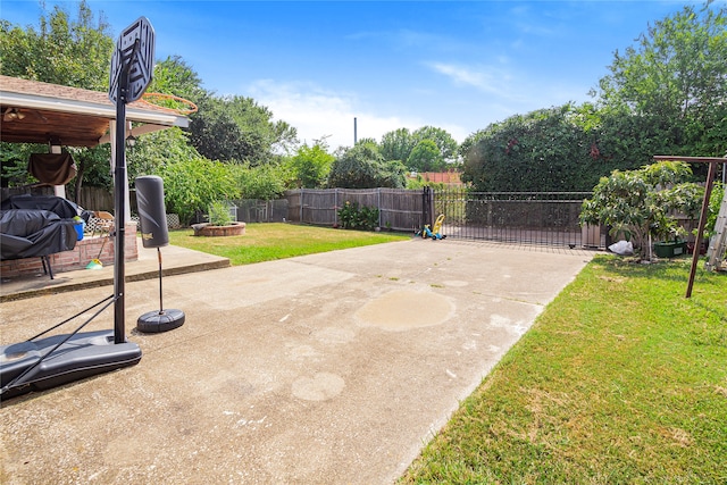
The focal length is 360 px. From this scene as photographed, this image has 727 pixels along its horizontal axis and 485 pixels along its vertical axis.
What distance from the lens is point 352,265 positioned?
22.1ft

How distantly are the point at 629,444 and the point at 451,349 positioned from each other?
139 cm

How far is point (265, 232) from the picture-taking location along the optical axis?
1226 centimetres

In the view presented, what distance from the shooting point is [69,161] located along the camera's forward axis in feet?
24.3

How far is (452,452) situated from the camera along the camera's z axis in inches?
70.8

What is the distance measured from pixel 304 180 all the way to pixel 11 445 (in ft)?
55.5

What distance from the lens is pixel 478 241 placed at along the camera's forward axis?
10.6 metres

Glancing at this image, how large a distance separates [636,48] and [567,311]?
1345cm

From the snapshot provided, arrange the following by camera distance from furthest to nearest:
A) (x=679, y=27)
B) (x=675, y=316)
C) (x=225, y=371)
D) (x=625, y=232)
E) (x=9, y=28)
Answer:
(x=9, y=28)
(x=679, y=27)
(x=625, y=232)
(x=675, y=316)
(x=225, y=371)

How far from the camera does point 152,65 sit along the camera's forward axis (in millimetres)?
2598

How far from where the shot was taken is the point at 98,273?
208 inches

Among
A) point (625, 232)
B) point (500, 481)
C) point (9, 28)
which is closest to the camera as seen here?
point (500, 481)

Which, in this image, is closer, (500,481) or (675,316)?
(500,481)

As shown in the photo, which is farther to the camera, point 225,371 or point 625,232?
point 625,232

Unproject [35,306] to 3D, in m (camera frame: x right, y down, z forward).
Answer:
(-3.74, 0.73, 4.05)

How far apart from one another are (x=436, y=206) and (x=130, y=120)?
8946mm

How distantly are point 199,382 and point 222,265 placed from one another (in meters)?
4.13

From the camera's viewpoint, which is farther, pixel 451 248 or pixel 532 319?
pixel 451 248

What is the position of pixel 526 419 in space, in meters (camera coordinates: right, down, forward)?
(0.94, 1.02, 2.05)

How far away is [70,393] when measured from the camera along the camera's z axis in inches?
92.7

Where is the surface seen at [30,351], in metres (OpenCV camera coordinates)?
(-2.38, 0.78, 2.53)

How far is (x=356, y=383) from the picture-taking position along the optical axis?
251cm

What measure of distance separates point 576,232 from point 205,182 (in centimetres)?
1326
